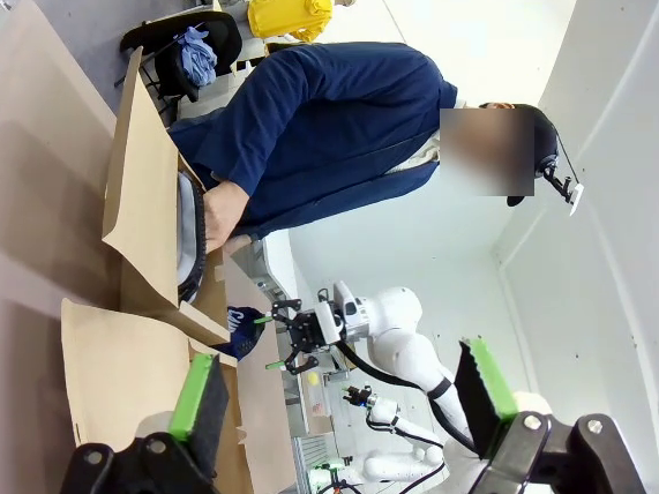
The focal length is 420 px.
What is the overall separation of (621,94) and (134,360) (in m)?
2.903

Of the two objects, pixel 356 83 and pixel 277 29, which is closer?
pixel 356 83

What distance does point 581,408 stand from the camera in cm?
280.1

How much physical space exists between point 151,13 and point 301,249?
253.8cm

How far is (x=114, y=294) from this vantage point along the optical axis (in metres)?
0.472

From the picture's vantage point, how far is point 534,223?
11.495 ft

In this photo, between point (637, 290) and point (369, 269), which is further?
point (369, 269)

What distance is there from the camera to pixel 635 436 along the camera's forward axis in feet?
6.828

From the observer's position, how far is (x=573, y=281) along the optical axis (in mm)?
2955

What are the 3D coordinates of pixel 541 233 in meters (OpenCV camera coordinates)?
(1.900, -0.119, 3.419)

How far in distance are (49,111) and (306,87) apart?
1.510ft

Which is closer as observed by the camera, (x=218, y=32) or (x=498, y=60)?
(x=218, y=32)

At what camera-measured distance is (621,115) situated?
2142 mm

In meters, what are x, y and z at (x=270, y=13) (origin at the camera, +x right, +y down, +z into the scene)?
(-0.421, -1.705, 2.707)

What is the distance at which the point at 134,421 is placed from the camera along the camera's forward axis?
1.078 feet

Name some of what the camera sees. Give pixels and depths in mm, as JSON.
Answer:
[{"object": "navy cap", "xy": [242, 330], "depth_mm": 867}]

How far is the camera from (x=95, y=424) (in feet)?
0.925

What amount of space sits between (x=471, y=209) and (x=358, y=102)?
3040 mm
